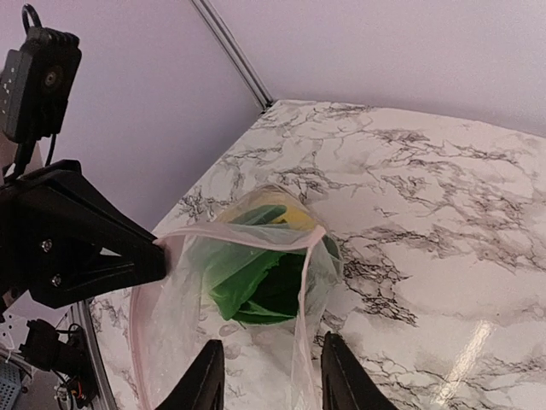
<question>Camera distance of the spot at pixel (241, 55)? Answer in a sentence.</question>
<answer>I'd estimate 28 inches.</answer>
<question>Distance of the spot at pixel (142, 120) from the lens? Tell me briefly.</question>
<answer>Approximately 25 inches.</answer>
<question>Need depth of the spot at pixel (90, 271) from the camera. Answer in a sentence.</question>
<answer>Its depth is about 5 inches.</answer>
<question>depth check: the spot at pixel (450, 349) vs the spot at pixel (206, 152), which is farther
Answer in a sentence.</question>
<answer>It would be the spot at pixel (206, 152).</answer>
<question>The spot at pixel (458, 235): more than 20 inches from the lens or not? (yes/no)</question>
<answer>No</answer>
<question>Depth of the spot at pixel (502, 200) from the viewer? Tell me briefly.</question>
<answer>Approximately 11 inches.</answer>
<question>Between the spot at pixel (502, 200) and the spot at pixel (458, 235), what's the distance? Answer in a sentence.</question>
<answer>It comes to 3 inches.</answer>
